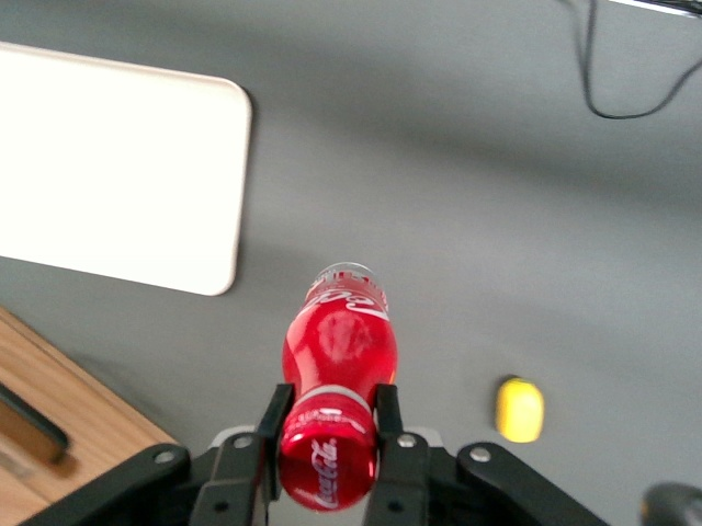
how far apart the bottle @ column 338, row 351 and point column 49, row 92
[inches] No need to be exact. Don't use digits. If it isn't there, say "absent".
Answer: twenty-two inches
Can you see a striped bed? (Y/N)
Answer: N
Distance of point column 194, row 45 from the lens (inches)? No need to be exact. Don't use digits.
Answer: nineteen inches
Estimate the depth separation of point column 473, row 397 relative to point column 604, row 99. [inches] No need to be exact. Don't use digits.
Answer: three inches
